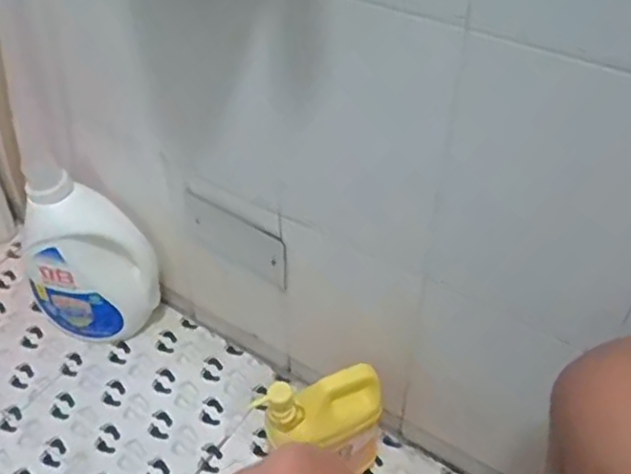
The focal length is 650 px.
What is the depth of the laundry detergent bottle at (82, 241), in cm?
100.5
